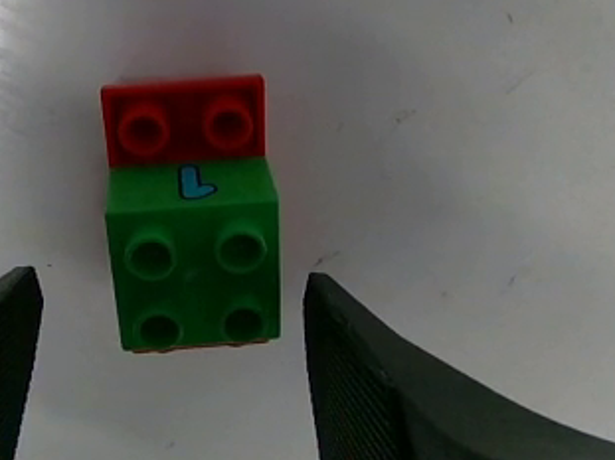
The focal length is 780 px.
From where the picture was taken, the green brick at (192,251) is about 13.9 cm away.
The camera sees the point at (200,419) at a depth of 20.9 cm.
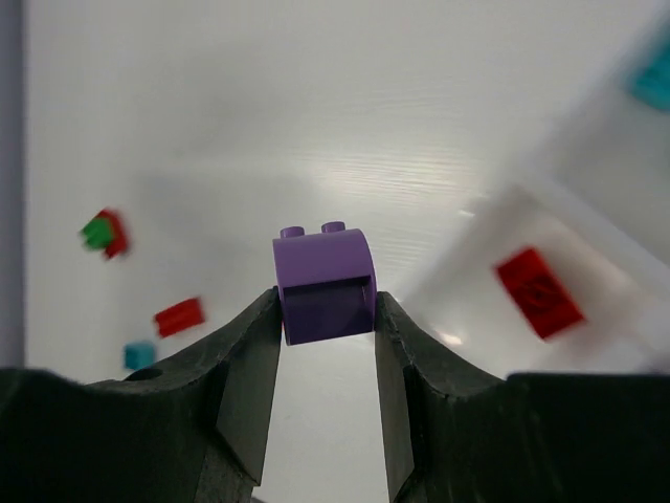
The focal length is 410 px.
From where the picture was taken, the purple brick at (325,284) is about 13.8 cm away.
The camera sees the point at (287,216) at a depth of 41.7 cm.
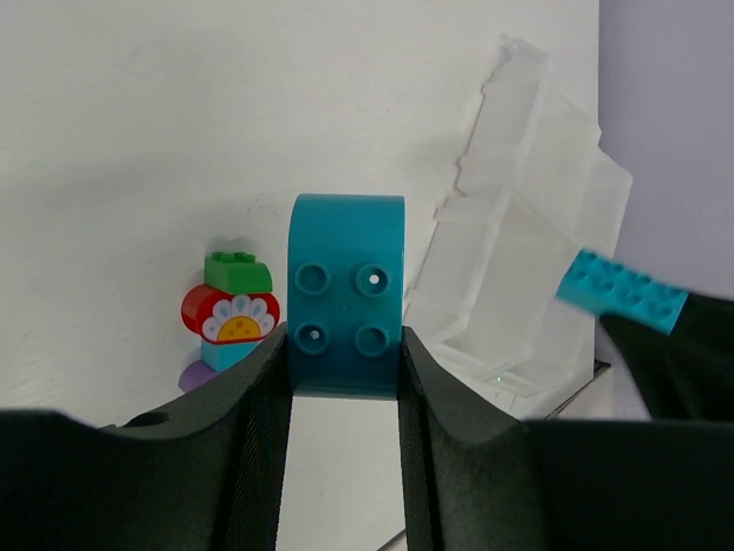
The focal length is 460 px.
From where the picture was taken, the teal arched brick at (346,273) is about 12.3 cm away.
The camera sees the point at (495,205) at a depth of 42.8 cm.
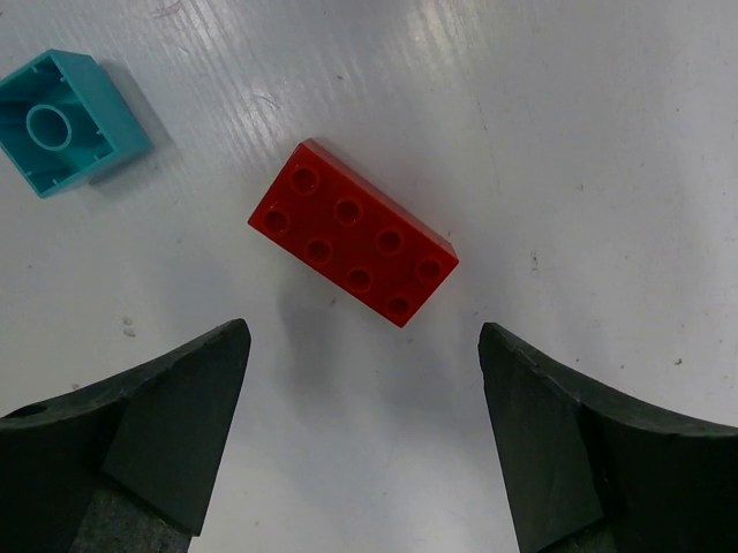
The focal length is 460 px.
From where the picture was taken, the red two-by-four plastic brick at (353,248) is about 14.6 cm away.
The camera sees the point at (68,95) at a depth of 13.4 cm.
